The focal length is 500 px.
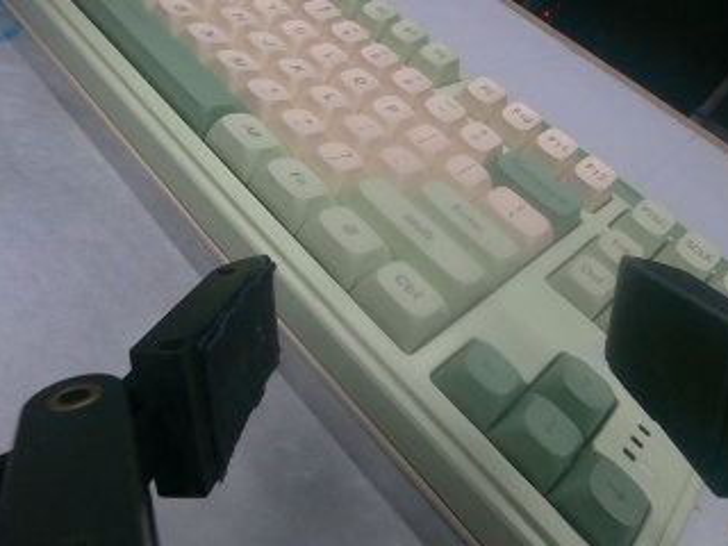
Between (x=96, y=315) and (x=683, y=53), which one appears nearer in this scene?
(x=96, y=315)

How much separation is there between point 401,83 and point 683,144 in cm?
25.9

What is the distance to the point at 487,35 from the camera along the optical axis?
359 millimetres

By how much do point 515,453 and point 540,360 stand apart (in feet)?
0.10

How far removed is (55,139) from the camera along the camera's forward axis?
17.0 centimetres

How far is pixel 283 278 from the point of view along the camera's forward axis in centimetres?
13.4

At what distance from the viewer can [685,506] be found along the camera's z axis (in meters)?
0.12

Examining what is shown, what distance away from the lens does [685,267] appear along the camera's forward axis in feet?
0.54

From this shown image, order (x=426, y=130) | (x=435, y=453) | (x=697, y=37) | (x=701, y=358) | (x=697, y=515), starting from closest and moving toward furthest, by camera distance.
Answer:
(x=701, y=358), (x=435, y=453), (x=697, y=515), (x=426, y=130), (x=697, y=37)

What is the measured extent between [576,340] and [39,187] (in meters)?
0.17

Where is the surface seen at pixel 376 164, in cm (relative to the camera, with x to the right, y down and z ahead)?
(0.4, -3.6, 16.3)

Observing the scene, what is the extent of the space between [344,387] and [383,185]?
0.205 feet

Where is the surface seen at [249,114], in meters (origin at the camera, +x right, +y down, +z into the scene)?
(-0.036, -0.050, 0.160)

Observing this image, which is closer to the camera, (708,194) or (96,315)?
(96,315)

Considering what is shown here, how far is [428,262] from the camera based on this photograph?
0.453ft

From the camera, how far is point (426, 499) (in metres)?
0.12

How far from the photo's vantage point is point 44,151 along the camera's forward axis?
0.17 metres

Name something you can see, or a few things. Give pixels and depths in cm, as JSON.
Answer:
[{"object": "arrow keys", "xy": [542, 428], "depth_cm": 11.1}]
